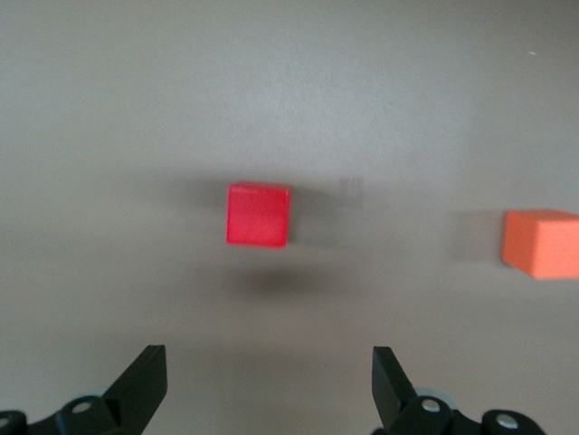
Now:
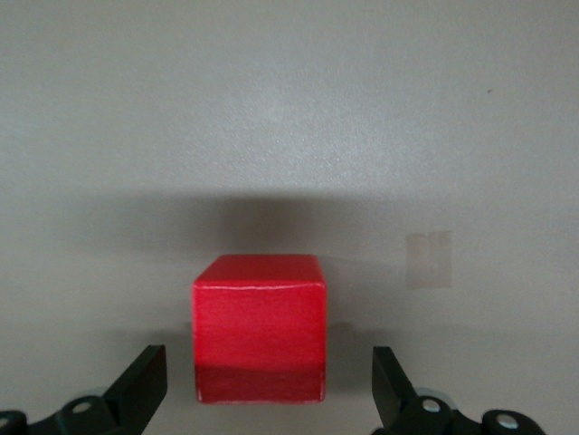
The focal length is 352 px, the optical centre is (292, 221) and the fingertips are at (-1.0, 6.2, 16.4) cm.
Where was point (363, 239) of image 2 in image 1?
[315, 179]
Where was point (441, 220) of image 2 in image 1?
[359, 172]
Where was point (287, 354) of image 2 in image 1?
[270, 222]
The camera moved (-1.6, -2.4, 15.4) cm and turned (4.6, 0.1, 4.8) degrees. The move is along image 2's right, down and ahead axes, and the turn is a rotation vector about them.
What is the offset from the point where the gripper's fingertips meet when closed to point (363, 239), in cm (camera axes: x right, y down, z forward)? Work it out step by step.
In image 1: (315, 179)
Lens distortion: small
Without the rotation = (315, 179) rotated by (-4.6, -0.1, -4.8) degrees = (312, 206)
Disparity in x = 312 − 363 = -51 px
Pixels from centre = 312 − 292 = 20 px
Depth = (focal length × move right − pixels from centre × move ahead) / disparity = (352 × (-1.6) − 20 × 15.4) / (-51) = (-563.2 − 308) / (-51) = -871.2 / (-51) = 17.1 cm
Right of the camera = (x − centre x) × depth / focal length = (363 − 292) × 17.1 / 352 = 3.4 cm
Down from the camera = (y − centre y) × depth / focal length = (239 − 221) × 17.1 / 352 = 0.9 cm
From the fingertips = (right, down, depth) − fingertips = (3.4, 0.9, 17.1) − (-1.0, 6.2, 16.4) = (4.4, -5.3, 0.7) cm
Between the fingers? no
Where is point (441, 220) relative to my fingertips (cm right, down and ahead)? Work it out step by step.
In image 1: (359, 172)
Lens distortion: small
Without the rotation = (359, 172) rotated by (-4.6, -0.1, -4.8) degrees = (355, 195)
Disparity in x = 355 − 441 = -86 px
Pixels from centre = 355 − 292 = 63 px
Depth = (focal length × move right − pixels from centre × move ahead) / disparity = (352 × (-1.6) − 63 × 15.4) / (-86) = (-563.2 − 970.2) / (-86) = -1533.4 / (-86) = 17.8 cm
Right of the camera = (x − centre x) × depth / focal length = (441 − 292) × 17.8 / 352 = 7.5 cm
Down from the camera = (y − centre y) × depth / focal length = (220 − 221) × 17.8 / 352 = -0.1 cm
From the fingertips = (right, down, depth) − fingertips = (7.5, -0.1, 17.8) − (-1.0, 6.2, 16.4) = (8.5, -6.3, 1.4) cm
Between the fingers? no
